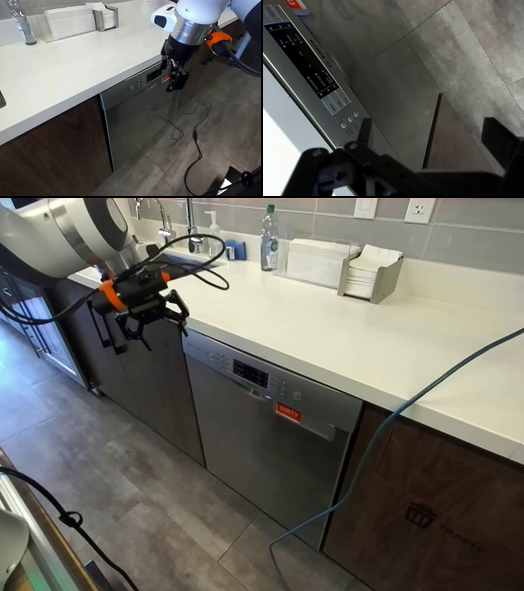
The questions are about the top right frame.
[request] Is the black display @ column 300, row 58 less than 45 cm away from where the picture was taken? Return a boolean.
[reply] True
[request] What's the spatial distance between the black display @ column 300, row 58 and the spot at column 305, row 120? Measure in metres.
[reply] Around 0.094 m
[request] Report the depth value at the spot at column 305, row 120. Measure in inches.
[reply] Around 10.0 in
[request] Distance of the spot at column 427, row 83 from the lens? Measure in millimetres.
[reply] Around 1055 mm
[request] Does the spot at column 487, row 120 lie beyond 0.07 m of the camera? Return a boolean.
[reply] True
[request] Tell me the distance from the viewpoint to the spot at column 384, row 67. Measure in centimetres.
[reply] Around 109.1 cm
